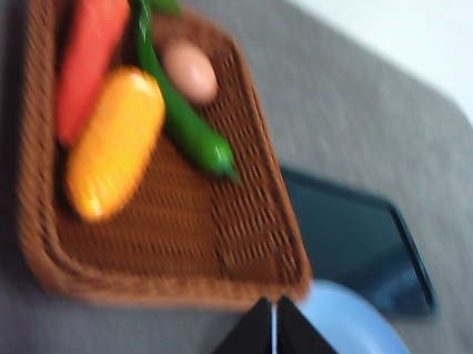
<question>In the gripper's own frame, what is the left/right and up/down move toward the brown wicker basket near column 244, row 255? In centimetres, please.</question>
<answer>left by 2.4 / down by 11.1</answer>
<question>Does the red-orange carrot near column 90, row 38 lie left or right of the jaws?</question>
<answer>left</answer>
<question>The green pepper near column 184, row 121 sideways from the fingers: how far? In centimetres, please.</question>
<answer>left by 7.6</answer>
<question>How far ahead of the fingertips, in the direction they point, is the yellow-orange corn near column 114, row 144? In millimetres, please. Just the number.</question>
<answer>206</answer>
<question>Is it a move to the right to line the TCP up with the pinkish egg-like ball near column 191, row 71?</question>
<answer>nope</answer>
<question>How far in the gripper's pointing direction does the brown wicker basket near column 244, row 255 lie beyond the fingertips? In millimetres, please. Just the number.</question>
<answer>237</answer>
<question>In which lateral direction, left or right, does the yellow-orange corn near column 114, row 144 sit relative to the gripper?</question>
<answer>left</answer>
